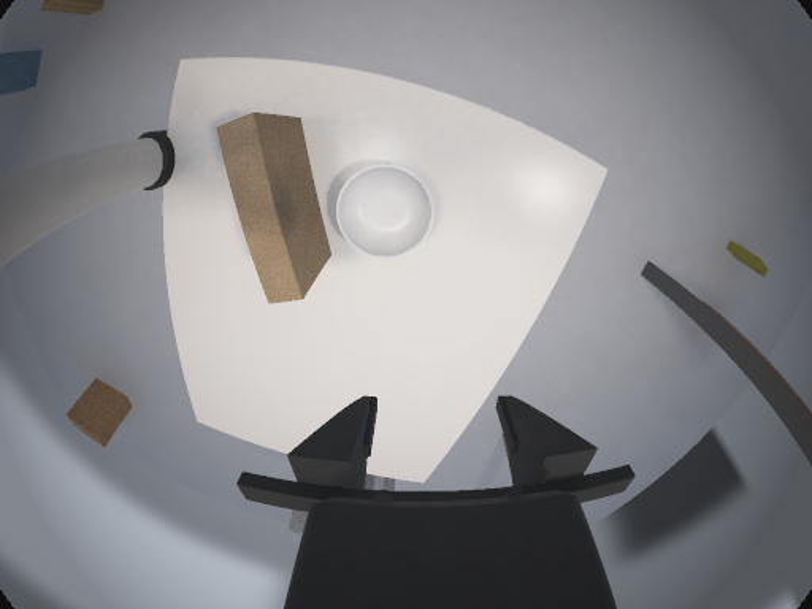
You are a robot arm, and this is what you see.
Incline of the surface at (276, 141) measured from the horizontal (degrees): 90°
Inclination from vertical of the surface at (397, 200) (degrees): 90°
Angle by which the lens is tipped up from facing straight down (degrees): 30°
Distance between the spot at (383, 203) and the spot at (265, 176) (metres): 0.158 m
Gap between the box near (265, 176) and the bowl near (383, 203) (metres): 0.027 m
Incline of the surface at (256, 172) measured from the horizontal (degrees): 1°
